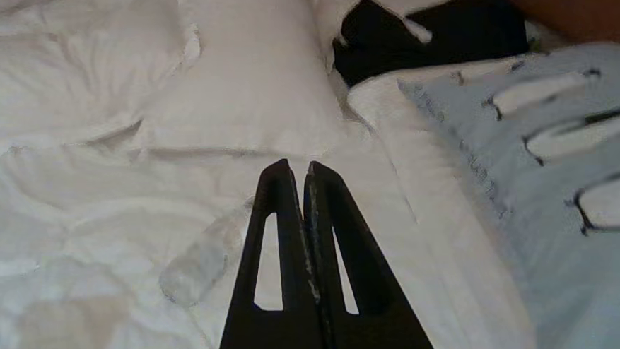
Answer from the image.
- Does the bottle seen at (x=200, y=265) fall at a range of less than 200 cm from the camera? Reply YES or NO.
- YES.
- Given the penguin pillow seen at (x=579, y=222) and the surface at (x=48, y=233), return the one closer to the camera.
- The penguin pillow seen at (x=579, y=222).
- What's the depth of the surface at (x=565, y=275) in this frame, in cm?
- 44.1 cm.
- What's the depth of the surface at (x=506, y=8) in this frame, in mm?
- 1199 mm.
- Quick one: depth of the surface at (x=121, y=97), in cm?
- 96.1 cm.
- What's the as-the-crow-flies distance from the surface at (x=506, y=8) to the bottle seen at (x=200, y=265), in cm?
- 100.7 cm.
